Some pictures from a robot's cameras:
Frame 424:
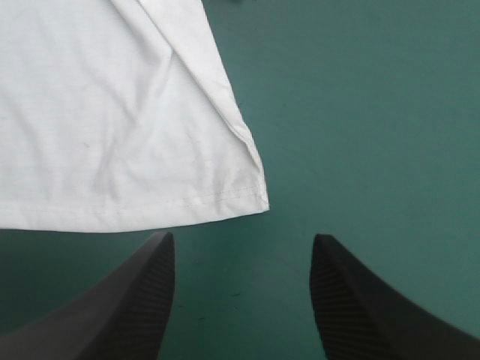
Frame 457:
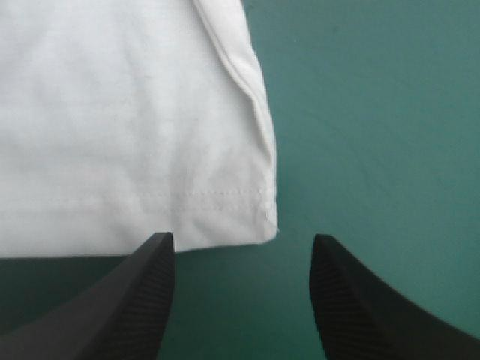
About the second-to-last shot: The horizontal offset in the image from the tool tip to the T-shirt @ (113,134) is 101 mm to the left.
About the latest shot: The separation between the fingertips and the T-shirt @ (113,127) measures 67 mm.
